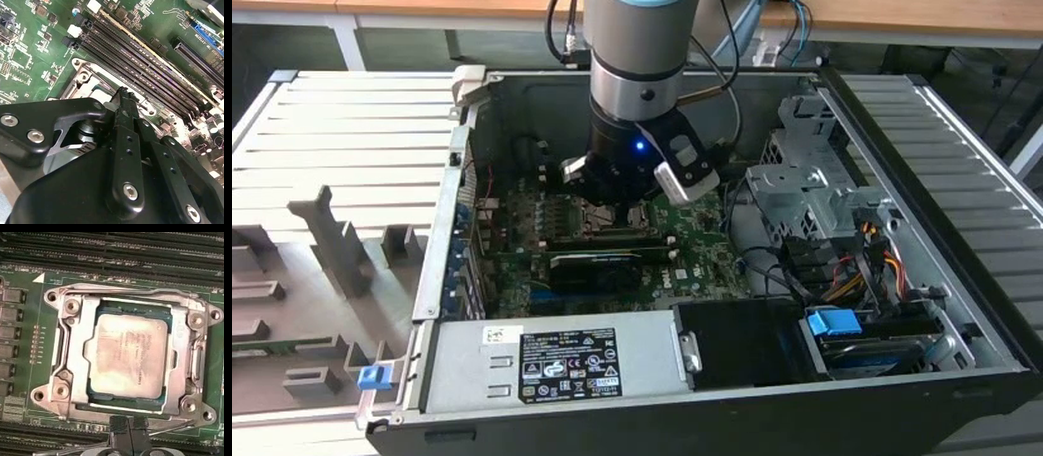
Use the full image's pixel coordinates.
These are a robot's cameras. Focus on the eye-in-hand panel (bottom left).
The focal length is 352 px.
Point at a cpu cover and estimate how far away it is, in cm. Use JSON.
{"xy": [189, 348], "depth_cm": 19.1}
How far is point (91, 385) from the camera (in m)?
0.187
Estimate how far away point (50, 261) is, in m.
0.201
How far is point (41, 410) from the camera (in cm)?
19.3
